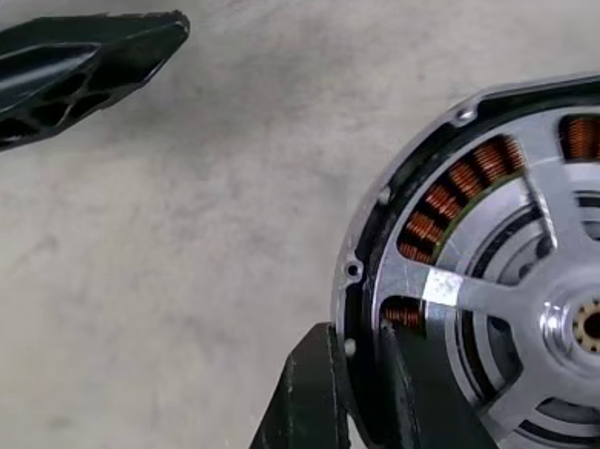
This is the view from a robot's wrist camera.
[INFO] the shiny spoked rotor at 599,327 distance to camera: 3.6 inches
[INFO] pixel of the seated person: no seated person in this image
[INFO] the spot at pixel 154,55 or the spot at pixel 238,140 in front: the spot at pixel 154,55
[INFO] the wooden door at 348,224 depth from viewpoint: not in frame
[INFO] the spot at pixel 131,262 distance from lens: 7.9 inches
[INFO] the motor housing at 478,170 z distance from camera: 3.9 inches
